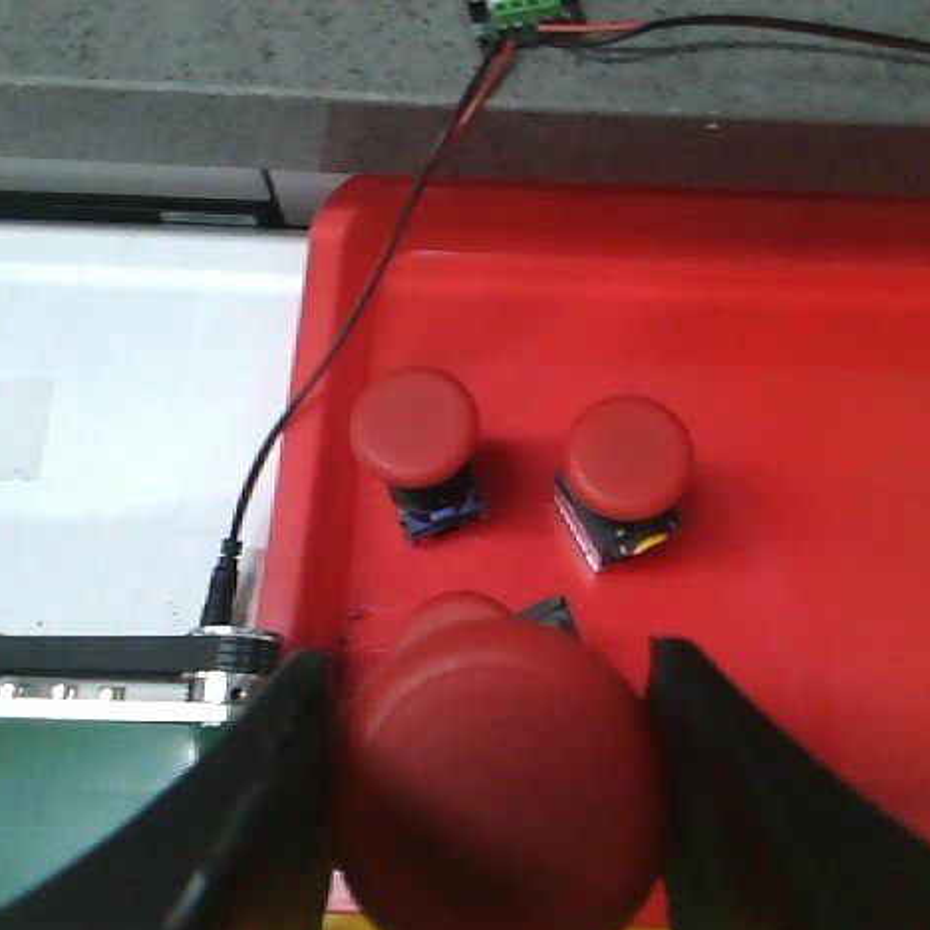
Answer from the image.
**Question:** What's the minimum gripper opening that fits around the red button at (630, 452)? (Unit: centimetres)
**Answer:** 3.6 centimetres

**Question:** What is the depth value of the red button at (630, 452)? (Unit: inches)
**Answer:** 11.1 inches

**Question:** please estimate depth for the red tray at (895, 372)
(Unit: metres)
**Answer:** 0.372 metres

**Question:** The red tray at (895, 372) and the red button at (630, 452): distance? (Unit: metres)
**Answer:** 0.147 metres

